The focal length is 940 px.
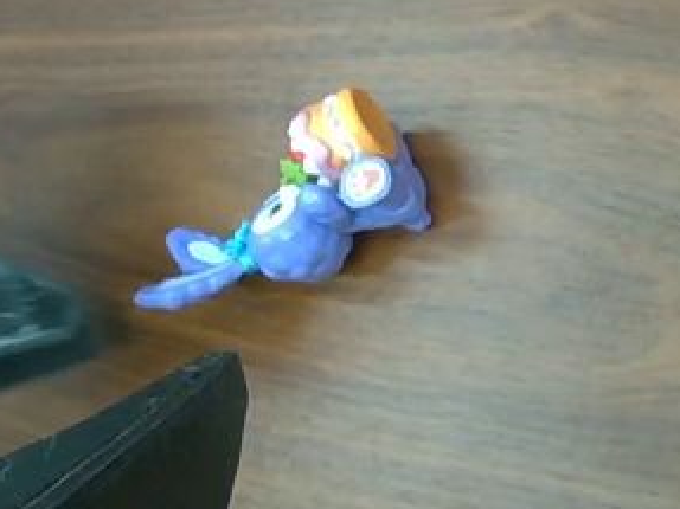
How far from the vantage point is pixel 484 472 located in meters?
0.270

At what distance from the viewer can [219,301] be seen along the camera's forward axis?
0.327 metres

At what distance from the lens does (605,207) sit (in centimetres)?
25.8

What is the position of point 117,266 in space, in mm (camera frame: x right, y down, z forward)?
(-79, 4, 355)

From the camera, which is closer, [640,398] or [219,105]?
[640,398]

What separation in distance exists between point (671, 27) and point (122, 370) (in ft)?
0.727

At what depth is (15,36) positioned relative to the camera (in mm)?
397

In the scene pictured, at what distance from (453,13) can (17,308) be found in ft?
0.501

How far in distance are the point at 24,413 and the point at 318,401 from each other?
13.1cm

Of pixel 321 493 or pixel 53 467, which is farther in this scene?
pixel 321 493

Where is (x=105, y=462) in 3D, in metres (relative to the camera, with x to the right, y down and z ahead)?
(-0.024, 0.022, 0.103)

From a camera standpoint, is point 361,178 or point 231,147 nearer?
point 361,178

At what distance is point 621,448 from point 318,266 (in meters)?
0.102

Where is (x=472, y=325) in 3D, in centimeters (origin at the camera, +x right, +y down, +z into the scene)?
(4.0, 2.1, 27.6)

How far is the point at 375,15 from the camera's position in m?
0.307

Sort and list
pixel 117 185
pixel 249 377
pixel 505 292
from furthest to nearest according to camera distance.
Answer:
pixel 117 185 > pixel 249 377 > pixel 505 292

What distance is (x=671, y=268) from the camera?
0.807ft

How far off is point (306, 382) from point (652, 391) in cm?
11.3

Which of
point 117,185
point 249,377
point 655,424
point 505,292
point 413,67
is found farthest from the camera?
point 117,185

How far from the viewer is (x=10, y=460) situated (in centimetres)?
10.5

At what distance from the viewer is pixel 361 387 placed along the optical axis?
29.5cm

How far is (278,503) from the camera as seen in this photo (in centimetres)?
30.6

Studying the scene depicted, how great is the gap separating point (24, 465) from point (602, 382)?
7.28 inches
